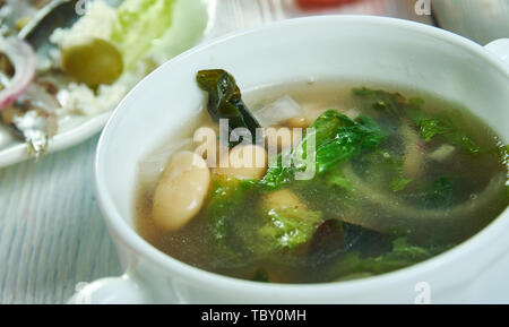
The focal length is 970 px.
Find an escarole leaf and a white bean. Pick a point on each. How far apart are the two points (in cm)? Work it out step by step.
Escarole leaf: pixel (330, 144), depth ≈ 26.4 cm
White bean: pixel (181, 190), depth ≈ 25.1 cm
Gap in the image plane ≈ 4.2 cm
Depth gap = 26.4 − 25.1 = 1.3 cm
Straight-line distance = √(gap in the image plane² + depth gap²) = √(4.2² + 1.3²) = 4.4 cm
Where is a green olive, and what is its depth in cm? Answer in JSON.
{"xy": [92, 61], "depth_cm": 38.9}
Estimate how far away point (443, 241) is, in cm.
22.6
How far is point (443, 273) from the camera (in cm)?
19.9
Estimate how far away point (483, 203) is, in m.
0.239
